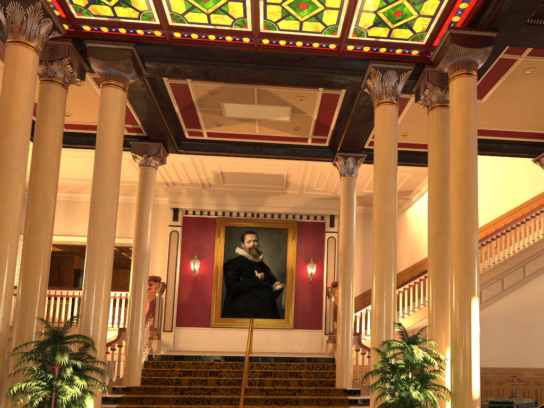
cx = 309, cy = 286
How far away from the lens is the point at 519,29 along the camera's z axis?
5.94 m

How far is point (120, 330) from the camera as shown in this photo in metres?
9.21

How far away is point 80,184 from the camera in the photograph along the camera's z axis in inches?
531

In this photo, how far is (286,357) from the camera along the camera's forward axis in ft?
34.3

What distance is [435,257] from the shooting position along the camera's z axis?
21.6 feet

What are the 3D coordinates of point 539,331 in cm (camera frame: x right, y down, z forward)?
(570, 110, 1135)

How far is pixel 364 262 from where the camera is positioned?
15.0 metres

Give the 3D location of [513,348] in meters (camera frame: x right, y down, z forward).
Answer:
(5.03, 1.51, 11.25)

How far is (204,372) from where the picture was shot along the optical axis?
9.68 meters

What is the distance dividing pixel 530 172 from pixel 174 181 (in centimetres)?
1185

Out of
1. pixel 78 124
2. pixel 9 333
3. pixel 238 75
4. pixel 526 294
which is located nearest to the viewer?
pixel 238 75

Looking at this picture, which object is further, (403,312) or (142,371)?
(403,312)

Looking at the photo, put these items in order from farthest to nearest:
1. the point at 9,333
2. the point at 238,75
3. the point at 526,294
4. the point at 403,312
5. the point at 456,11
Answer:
the point at 403,312, the point at 526,294, the point at 9,333, the point at 238,75, the point at 456,11

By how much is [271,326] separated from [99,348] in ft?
27.4

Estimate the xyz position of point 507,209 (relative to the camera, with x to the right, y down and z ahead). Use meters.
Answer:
(6.74, -2.61, 15.70)

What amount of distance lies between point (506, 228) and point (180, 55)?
8550mm

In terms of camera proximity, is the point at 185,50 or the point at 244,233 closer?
the point at 185,50

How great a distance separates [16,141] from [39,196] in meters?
0.90

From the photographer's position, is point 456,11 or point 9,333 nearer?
point 456,11

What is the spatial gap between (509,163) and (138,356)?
44.2ft

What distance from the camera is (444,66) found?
20.5 feet

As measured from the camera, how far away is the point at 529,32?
5992 millimetres

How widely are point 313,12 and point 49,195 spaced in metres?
4.26
